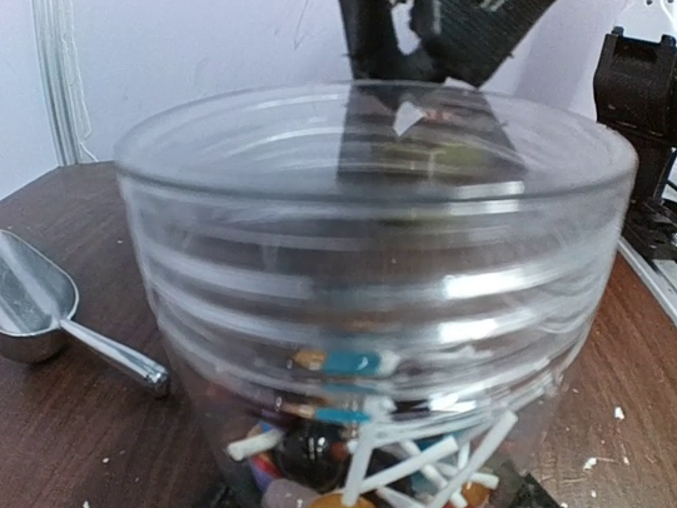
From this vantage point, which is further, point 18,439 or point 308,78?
point 308,78

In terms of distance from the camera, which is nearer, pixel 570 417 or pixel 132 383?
pixel 570 417

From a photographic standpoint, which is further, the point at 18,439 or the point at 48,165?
the point at 48,165

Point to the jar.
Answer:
(372, 274)

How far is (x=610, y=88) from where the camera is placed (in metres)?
0.272

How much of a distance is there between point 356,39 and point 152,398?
163 millimetres

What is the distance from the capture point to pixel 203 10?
50.5 centimetres

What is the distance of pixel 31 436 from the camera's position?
0.471ft

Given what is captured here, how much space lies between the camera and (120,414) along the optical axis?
15.9 centimetres

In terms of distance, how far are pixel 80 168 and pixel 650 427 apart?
68.9cm

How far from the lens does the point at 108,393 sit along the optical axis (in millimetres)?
170

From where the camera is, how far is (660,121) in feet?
0.802

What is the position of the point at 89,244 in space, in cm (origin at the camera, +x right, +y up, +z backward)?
(-20.7, 1.0, -30.9)

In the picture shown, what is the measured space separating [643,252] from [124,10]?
70.6 centimetres

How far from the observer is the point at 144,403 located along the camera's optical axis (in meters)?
0.165

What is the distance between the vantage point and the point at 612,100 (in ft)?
0.902

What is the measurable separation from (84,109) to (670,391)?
2.597 feet

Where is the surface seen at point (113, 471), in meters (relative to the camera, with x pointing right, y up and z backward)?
(-0.089, -0.082, -0.133)
